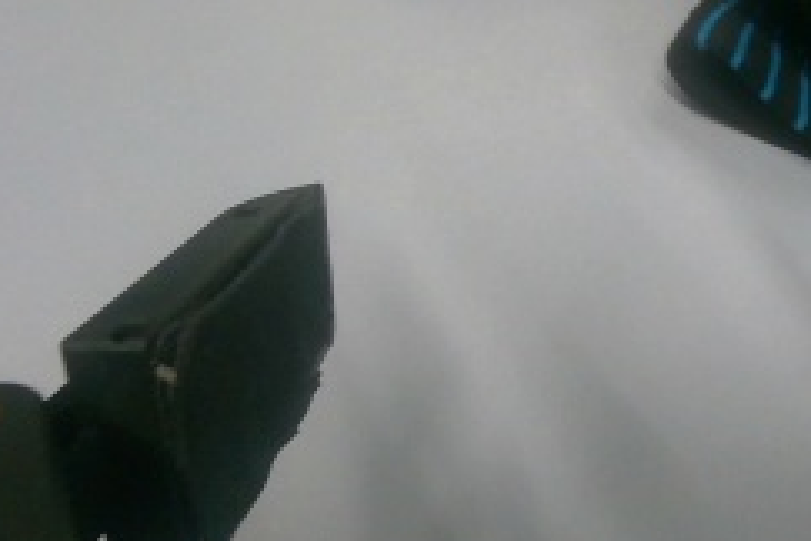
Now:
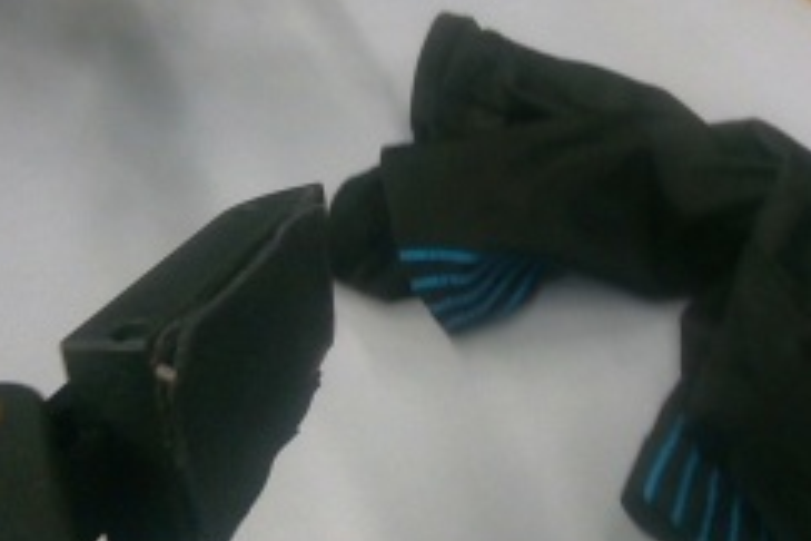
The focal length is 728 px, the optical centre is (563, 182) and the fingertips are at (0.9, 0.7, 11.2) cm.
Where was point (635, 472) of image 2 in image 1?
[681, 33]
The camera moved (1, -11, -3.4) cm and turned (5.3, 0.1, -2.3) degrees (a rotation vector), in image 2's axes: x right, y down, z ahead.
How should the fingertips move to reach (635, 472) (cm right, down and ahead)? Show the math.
In image 1: (681, 33)
Lens distortion: small
Corrected for the turn = (681, 33) rotated by (-5.3, -0.1, 2.3) degrees = (682, 107)
Shift in y = 107 - 472 = -365 px
Pixels from centre = 107 - 182 = -75 px
Depth = (focal length * move down - pixels from centre * move ahead) / shift = (728 * (-11) - (-75) * (-3.4)) / (-365) = (-8008 - 255) / (-365) = -8263 / (-365) = 22.6 cm
Right of the camera = (x - centre x) * depth / focal length = (635 - 563) * 22.6 / 728 = 2.2 cm
Down from the camera = (y - centre y) * depth / focal length = (472 - 182) * 22.6 / 728 = 9.0 cm
From the fingertips = (right, down, depth) - fingertips = (2.2, 9.0, 22.6) - (0.9, 0.7, 11.2) = (1.3, 8.3, 11.4) cm
Between the fingers? no
